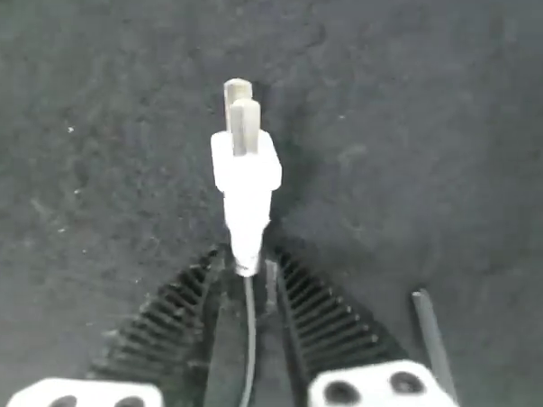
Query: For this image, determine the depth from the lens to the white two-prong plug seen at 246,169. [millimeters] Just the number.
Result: 93
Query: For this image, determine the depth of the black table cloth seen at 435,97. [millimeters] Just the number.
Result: 104
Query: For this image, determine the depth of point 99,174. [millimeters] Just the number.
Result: 114
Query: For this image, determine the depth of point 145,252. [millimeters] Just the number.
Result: 126
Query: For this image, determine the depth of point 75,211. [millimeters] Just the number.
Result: 120
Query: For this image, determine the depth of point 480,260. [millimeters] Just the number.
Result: 127
